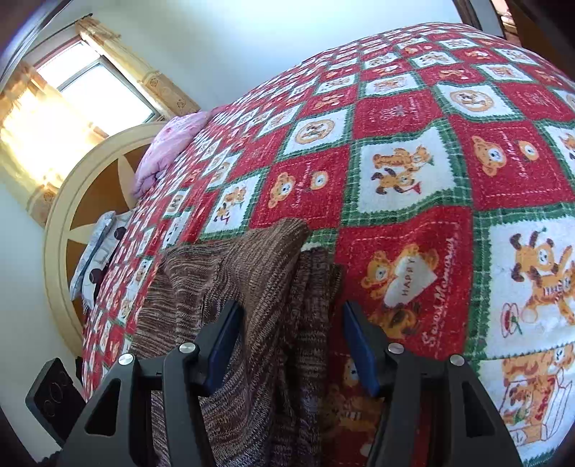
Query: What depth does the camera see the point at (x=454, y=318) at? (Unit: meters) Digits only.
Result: 0.078
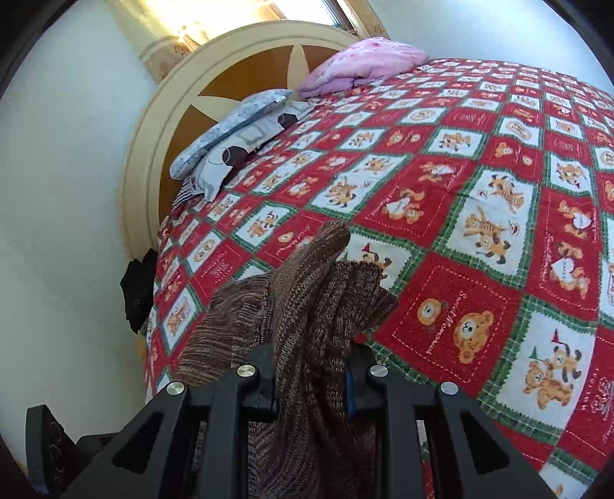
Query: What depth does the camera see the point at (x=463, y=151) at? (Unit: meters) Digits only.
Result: 0.249
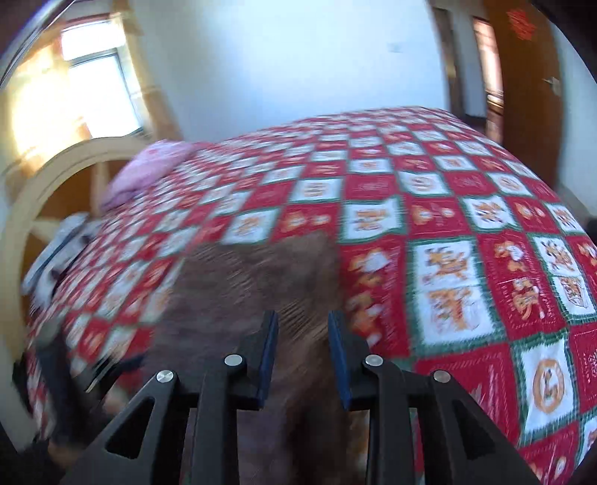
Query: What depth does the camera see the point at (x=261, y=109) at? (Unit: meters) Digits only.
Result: 1.765
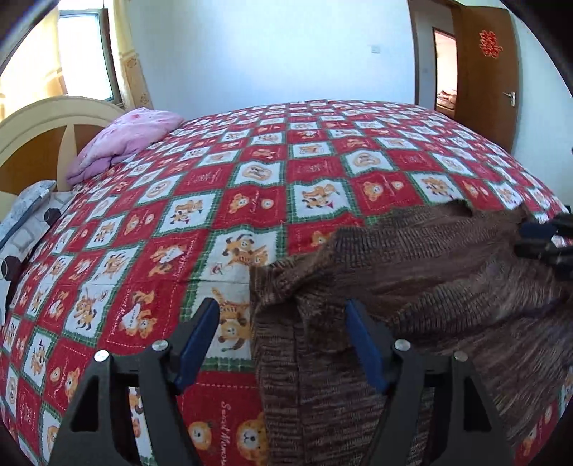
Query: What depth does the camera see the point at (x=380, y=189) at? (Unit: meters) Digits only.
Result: 0.277
